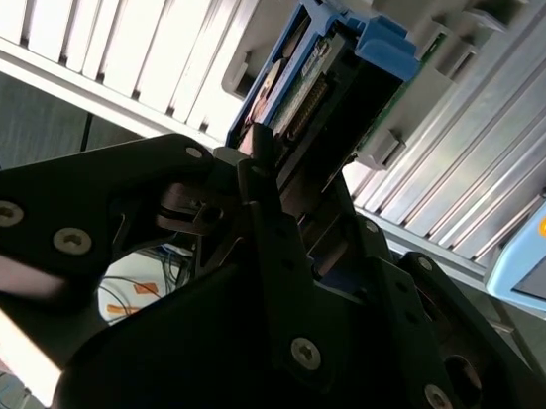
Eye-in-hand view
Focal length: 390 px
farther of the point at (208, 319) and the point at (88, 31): The point at (88, 31)
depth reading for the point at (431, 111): 42.0 centimetres
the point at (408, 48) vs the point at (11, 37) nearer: The point at (408, 48)
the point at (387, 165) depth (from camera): 42.5 centimetres
